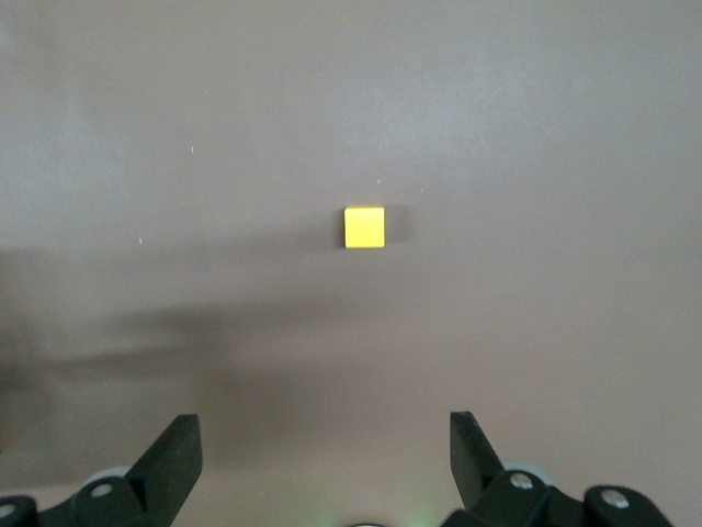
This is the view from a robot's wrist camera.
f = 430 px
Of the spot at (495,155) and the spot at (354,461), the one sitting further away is the spot at (354,461).
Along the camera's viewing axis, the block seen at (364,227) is 537 millimetres out.
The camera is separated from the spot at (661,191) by 560 millimetres.
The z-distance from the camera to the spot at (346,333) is 620 millimetres.
